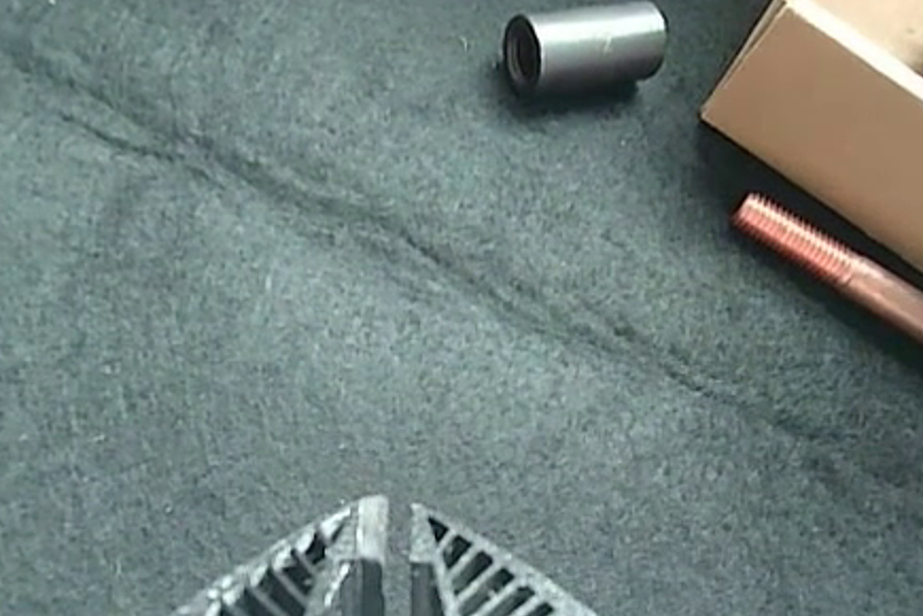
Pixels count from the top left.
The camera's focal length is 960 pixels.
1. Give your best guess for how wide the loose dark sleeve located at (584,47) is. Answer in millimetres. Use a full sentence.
The physical width of the loose dark sleeve located at (584,47) comes out to 20mm.
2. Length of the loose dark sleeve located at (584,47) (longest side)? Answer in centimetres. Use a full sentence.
The real-world length of the loose dark sleeve located at (584,47) comes to approximately 3.8cm.
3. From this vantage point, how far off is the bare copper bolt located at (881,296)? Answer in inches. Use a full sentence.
The estimated depth of the bare copper bolt located at (881,296) from the camera is 8.8in.
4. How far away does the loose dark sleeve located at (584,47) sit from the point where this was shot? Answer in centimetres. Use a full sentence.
From the viewpoint of this photo, the loose dark sleeve located at (584,47) is 21.5cm away.
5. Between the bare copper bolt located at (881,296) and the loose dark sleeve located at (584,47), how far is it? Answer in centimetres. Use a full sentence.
The bare copper bolt located at (881,296) lies at a distance from the loose dark sleeve located at (584,47) of about 8.9cm.
